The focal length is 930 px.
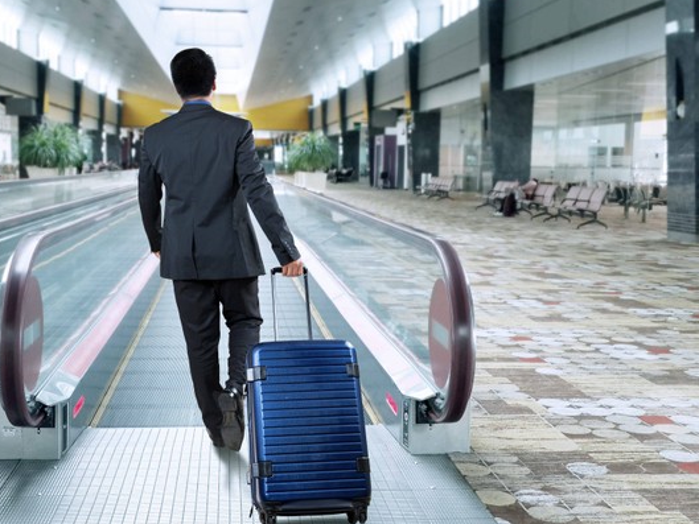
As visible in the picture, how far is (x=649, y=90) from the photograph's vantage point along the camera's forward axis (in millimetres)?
27257

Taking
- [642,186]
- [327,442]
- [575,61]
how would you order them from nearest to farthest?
[327,442], [575,61], [642,186]

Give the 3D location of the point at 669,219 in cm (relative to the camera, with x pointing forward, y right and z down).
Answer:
(1838, 628, -83)

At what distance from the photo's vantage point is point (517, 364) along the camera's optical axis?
664 cm

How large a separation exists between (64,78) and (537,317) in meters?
46.1

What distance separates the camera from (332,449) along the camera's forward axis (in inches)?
134

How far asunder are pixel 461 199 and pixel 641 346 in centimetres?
2869

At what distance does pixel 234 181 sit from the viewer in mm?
3881

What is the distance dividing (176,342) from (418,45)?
32.5 meters

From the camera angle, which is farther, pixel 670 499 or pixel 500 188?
pixel 500 188

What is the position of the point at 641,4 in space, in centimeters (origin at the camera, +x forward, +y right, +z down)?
(1885, 588, -519)

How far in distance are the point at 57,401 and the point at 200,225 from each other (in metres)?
1.15

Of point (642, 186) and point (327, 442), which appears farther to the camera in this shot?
point (642, 186)

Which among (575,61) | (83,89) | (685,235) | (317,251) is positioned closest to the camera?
(317,251)

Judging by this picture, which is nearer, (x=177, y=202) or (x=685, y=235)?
(x=177, y=202)

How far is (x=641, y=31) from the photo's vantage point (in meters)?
19.4

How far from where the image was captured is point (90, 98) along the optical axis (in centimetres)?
6020

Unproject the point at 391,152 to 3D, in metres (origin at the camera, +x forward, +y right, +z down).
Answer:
(48.72, 2.20, -5.71)

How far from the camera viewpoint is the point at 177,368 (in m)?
6.95

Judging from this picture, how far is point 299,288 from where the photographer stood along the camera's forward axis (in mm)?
10413

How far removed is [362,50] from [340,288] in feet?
139

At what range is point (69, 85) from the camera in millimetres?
52161

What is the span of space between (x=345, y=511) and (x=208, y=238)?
1242mm
